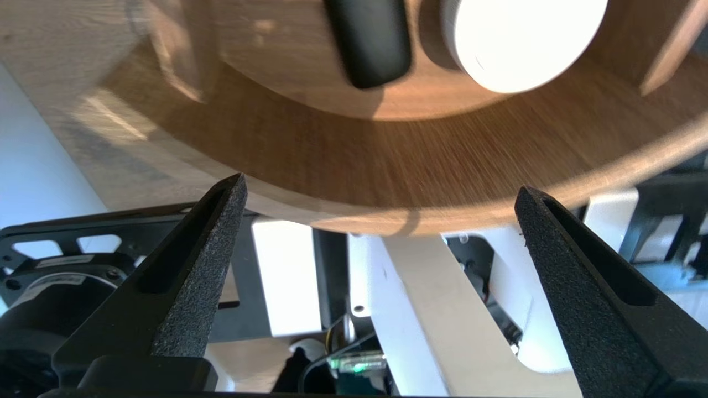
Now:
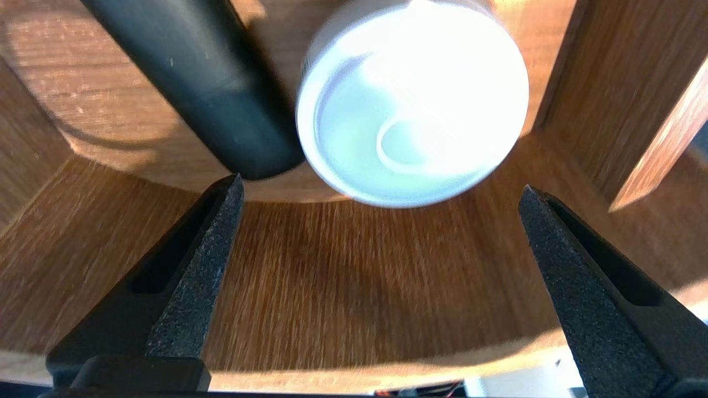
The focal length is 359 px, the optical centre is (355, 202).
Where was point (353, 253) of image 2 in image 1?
[446, 147]
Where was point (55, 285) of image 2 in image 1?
[246, 138]
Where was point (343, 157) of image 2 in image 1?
[486, 39]
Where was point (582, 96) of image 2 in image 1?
[615, 28]
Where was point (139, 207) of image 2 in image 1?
[275, 106]
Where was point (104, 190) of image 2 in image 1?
[249, 89]
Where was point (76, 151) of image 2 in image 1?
[225, 58]
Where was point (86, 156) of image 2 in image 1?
[231, 63]
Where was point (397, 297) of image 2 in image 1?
[492, 167]
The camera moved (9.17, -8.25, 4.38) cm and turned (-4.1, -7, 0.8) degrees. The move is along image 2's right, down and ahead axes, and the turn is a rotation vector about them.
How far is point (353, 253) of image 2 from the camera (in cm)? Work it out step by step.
Same point in image 1: (446, 147)
Lens distortion: small
With the camera's turn undone = (446, 147) rotated by (4.1, 7, -0.8) degrees = (495, 116)
Disparity in x = 495 - 353 = 142 px
Pixels from centre = 495 - 355 = 140 px
Depth = (focal length * move right - pixels from centre * move ahead) / disparity = (359 * 9.17 - 140 * 4.38) / 142 = (3292.03 - 613.2) / 142 = 2678.83 / 142 = 18.9 cm
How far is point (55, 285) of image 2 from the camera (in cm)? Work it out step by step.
Same point in image 1: (246, 138)
Lens distortion: small
With the camera's turn undone = (246, 138) rotated by (4.1, 7, -0.8) degrees = (290, 115)
Disparity in x = 290 - 55 = 235 px
Pixels from centre = 290 - 355 = -65 px
Depth = (focal length * move right - pixels from centre * move ahead) / disparity = (359 * 9.17 - (-65) * 4.38) / 235 = (3292.03 - (-284.7)) / 235 = 3576.73 / 235 = 15.2 cm
